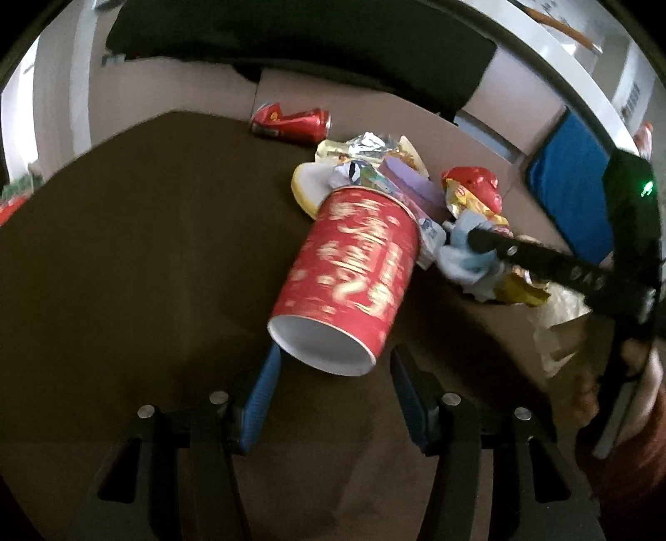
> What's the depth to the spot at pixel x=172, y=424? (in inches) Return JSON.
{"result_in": 2.5}
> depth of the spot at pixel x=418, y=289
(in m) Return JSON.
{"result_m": 0.199}
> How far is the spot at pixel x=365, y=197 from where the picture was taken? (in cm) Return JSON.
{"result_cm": 12.9}
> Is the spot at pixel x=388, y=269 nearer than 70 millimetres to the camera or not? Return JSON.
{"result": false}
